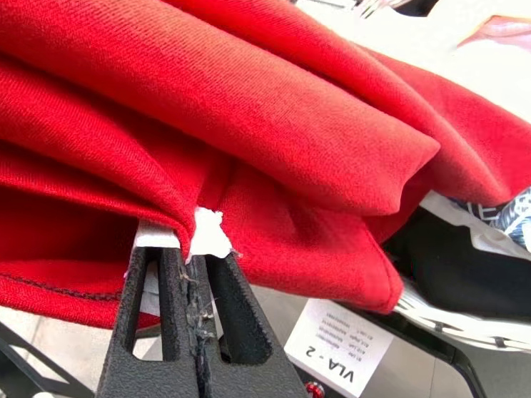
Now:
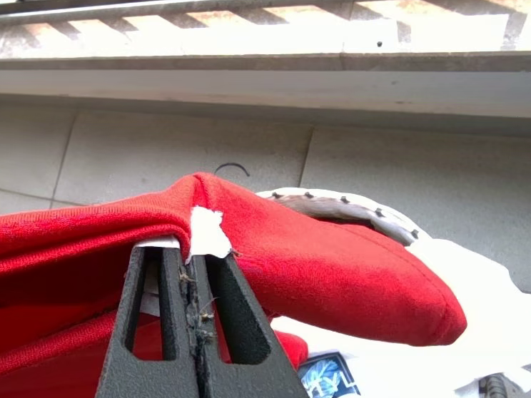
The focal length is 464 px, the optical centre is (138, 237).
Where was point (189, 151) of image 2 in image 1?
out of view
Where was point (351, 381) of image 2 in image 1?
out of view
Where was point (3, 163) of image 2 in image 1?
out of view
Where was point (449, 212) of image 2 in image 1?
out of view
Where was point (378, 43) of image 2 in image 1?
out of view
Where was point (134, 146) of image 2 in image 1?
out of view
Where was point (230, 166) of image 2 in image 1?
out of view
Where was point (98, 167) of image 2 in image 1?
out of view
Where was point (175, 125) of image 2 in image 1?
out of view
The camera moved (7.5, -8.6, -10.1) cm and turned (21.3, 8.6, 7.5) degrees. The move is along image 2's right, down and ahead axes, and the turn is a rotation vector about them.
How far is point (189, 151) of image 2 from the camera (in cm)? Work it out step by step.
In image 1: out of view, so can't triangulate
Estimated depth: about 99.0 cm
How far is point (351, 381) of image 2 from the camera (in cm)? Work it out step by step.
In image 1: out of view, so can't triangulate
Estimated depth: about 44.4 cm
